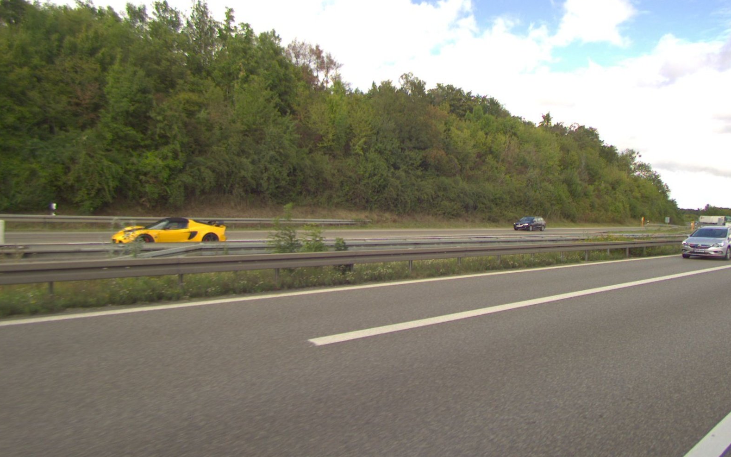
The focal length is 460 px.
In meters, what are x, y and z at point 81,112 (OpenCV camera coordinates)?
(-17.64, -6.98, 29.43)

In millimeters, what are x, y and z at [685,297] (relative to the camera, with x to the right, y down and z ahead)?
(6445, 1324, 8968)

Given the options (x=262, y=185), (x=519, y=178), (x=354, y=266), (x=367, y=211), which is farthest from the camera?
(x=519, y=178)

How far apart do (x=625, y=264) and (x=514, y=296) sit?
31.8 ft

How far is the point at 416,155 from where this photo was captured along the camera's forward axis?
49.5 metres

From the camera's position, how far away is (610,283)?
10987mm

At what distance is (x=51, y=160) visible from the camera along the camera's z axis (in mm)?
25608

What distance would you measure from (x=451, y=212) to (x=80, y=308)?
44.7m

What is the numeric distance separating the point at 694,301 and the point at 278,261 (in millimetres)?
8239

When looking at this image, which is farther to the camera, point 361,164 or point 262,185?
point 361,164

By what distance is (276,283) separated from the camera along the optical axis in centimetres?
998

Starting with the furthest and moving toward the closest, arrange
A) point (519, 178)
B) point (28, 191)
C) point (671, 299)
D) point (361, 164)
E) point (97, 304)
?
point (519, 178) > point (361, 164) > point (28, 191) > point (671, 299) > point (97, 304)

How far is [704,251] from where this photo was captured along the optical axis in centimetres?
1977

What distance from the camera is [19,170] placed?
25.2 meters

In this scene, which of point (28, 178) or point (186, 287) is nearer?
point (186, 287)

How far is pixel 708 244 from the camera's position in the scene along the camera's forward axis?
1955 cm

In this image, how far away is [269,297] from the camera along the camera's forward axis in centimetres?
878

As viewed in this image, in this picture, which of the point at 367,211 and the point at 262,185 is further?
the point at 367,211

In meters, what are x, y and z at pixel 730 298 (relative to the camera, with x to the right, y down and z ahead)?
(7.27, 1.34, 8.83)

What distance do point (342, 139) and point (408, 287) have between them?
35.8 metres

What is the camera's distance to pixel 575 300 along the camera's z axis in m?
8.53

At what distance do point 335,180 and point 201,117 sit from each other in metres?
12.0

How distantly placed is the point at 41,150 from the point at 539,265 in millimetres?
26265
